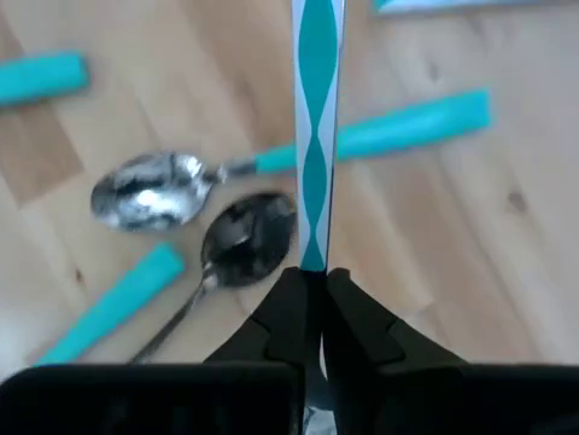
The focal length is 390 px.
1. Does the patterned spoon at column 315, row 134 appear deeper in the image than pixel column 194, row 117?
no
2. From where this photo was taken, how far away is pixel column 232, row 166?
around 0.197 metres
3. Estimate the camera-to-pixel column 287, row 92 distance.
around 0.195 metres
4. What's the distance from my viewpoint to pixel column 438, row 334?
around 0.200 metres
